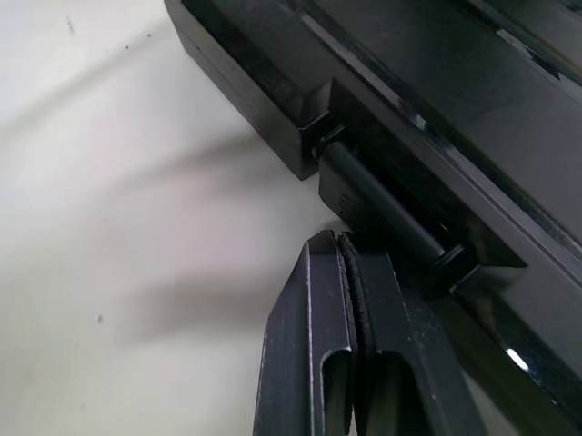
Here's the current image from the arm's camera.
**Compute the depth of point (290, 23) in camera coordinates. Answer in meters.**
Looks like 0.083m.

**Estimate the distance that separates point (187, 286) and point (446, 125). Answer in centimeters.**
About 7.5cm, straight-line.

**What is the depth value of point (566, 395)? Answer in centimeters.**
Depth: 6.1cm.

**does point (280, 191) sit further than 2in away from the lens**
Yes

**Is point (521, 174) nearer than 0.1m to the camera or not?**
Yes

